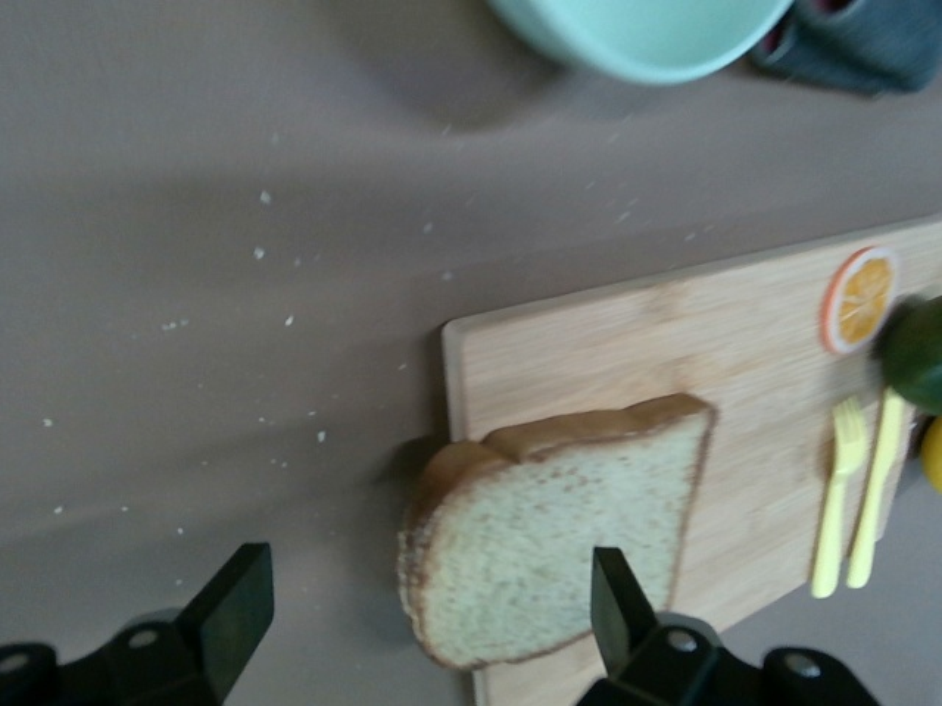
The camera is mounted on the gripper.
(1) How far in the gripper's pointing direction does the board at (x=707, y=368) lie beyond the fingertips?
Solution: 10.9 centimeters
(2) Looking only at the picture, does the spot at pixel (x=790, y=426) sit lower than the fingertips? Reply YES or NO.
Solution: NO
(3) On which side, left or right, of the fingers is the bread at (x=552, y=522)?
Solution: Right
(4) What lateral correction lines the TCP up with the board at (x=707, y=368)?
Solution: 12.2 centimeters right
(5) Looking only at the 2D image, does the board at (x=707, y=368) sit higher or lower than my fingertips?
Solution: Higher
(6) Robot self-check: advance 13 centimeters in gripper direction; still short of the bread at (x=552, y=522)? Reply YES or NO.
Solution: NO
